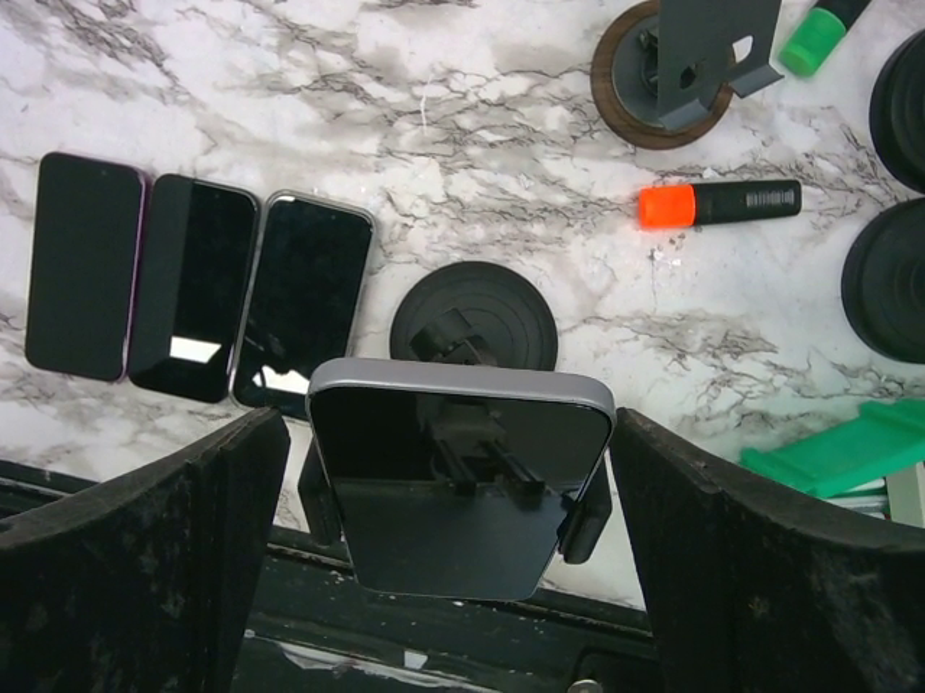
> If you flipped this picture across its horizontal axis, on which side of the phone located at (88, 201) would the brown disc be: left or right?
right
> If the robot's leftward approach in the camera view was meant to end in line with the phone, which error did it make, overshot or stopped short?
stopped short
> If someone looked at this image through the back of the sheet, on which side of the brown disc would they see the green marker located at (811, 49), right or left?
left
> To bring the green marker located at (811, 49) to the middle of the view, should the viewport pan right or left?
right
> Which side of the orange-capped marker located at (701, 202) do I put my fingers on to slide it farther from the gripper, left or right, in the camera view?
left
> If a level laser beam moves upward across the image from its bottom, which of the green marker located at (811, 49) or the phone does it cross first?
the phone
